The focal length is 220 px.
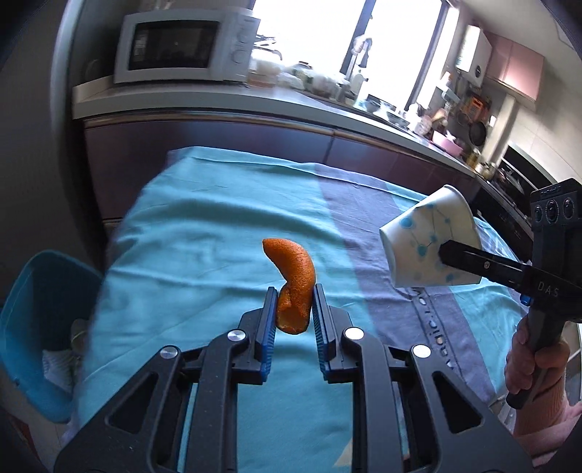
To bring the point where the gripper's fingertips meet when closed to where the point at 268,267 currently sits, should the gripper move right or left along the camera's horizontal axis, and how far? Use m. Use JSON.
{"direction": "left", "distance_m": 0.022}

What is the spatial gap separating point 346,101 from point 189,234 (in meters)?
1.175

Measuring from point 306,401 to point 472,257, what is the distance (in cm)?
15.1

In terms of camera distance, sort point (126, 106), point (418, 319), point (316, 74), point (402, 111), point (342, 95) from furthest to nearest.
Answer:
1. point (402, 111)
2. point (342, 95)
3. point (316, 74)
4. point (126, 106)
5. point (418, 319)

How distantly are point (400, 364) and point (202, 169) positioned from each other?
1.056 feet

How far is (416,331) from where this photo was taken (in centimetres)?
19.4

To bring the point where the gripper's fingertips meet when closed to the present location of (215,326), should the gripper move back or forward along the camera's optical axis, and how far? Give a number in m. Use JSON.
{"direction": "forward", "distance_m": 0.020}

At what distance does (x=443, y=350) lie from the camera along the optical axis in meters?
0.179

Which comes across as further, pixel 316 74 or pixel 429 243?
pixel 316 74

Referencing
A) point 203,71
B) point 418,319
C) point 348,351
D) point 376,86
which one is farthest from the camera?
point 376,86

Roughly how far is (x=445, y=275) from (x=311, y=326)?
114mm

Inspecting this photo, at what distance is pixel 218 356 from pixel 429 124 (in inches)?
73.91

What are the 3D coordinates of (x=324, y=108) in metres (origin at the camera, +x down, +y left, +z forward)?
(-0.368, -0.092, 0.577)

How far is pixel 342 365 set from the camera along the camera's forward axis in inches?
2.54

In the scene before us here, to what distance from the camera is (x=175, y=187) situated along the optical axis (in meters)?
0.248

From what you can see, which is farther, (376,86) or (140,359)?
(376,86)

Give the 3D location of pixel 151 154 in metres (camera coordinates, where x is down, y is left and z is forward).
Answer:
(-0.204, 0.357, 0.461)

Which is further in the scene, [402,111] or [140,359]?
[402,111]

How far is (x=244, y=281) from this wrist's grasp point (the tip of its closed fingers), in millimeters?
72

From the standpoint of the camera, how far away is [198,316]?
0.151m

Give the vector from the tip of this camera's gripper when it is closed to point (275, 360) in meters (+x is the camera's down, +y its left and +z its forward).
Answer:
(0.056, 0.012, 0.014)

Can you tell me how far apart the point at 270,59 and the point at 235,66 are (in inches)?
7.75

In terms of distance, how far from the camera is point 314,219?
285 millimetres

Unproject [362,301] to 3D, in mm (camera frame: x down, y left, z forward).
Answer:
(66, -69, 208)

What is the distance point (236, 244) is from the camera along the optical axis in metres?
0.218

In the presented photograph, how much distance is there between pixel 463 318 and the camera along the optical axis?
222mm

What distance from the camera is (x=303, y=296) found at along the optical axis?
110 mm
